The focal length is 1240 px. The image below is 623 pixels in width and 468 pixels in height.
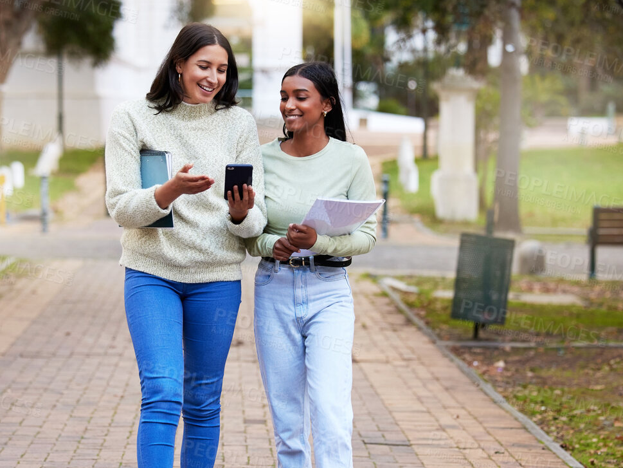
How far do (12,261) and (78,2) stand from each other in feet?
54.9

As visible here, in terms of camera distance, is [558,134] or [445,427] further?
[558,134]

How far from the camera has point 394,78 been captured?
3251cm

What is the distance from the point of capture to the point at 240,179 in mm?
4275

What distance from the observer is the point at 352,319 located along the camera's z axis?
4720 millimetres

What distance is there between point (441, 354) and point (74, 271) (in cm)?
650

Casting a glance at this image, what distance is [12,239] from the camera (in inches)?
769

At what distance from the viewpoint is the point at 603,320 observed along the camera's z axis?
12439 mm

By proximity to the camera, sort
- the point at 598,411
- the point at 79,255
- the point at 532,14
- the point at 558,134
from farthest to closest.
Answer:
the point at 558,134 > the point at 532,14 > the point at 79,255 > the point at 598,411

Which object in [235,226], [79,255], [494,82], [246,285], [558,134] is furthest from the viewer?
[558,134]

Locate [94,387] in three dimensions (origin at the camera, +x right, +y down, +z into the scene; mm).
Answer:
(-1478, 1046, 8396)

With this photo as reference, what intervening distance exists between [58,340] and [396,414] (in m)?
3.68

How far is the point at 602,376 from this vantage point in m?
9.49

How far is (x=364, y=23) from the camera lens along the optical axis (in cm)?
5699

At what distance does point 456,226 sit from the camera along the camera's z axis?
74.9 feet

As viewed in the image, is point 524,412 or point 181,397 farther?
point 524,412

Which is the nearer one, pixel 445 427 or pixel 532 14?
pixel 445 427

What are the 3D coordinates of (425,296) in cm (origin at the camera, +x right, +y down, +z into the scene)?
(125, 69, 1377)

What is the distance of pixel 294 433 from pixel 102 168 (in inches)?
1170

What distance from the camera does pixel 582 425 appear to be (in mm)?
7791

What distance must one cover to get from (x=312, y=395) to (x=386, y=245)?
581 inches

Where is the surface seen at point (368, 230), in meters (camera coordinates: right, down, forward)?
(0.22, -0.01, 4.79)

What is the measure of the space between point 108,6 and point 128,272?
1100 inches
